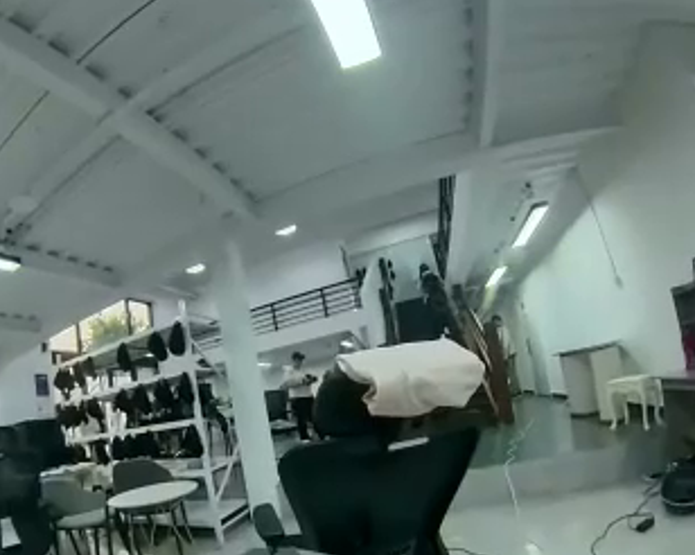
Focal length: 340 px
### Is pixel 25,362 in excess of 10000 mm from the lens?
no

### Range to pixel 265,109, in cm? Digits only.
228.6

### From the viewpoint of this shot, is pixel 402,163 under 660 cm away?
yes

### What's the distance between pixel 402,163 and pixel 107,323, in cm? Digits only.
514.4

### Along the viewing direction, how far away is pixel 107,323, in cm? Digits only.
491.2

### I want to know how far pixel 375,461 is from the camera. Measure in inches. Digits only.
28.5

